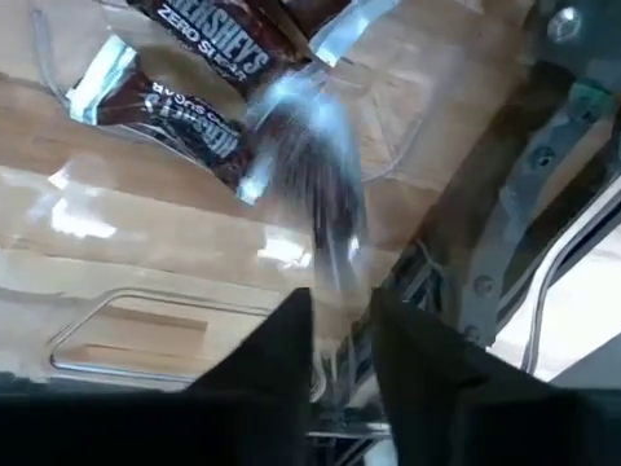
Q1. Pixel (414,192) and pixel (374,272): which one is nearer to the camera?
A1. pixel (414,192)

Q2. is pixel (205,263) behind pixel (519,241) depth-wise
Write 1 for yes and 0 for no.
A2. 1

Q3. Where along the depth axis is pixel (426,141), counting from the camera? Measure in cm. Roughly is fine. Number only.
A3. 18

